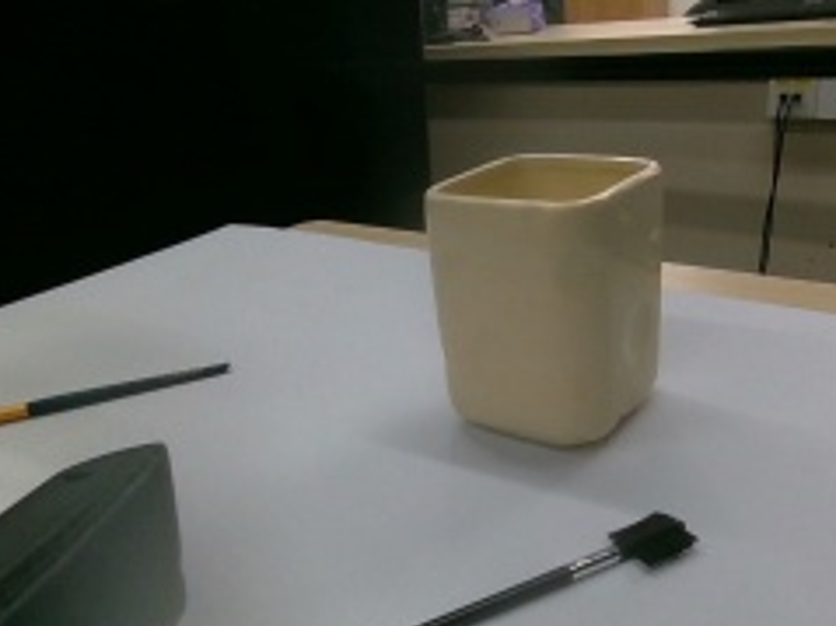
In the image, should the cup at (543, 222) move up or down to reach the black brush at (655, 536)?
down
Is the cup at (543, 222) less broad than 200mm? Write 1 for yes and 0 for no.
1
